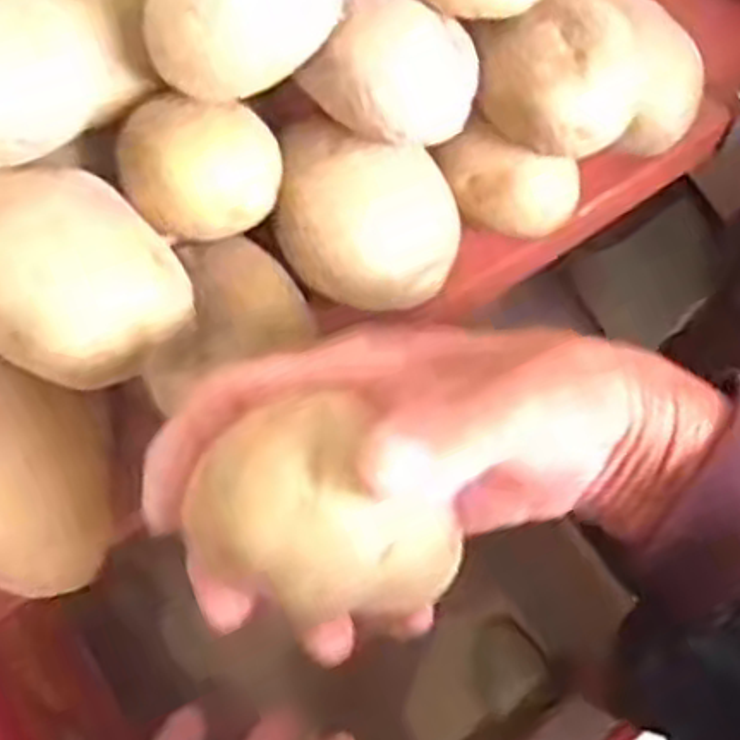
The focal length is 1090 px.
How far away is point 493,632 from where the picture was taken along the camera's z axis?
75.3cm

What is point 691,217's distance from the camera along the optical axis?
2.382 ft

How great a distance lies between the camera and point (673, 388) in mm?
297

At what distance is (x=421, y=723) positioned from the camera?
73.8 centimetres

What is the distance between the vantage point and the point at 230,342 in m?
0.346

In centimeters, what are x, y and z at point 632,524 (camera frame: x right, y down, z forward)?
(7.7, 4.5, 31.3)

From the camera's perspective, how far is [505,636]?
2.429ft

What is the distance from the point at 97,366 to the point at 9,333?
24mm

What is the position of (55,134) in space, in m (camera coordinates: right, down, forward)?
(-0.086, -0.065, 0.305)

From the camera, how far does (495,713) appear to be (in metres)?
0.689

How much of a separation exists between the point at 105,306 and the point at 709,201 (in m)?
0.520

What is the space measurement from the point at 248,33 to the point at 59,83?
2.10 inches

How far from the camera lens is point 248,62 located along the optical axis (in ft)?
1.012

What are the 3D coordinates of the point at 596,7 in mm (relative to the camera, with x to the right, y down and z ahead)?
(72, -115, 338)

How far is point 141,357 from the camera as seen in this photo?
314mm
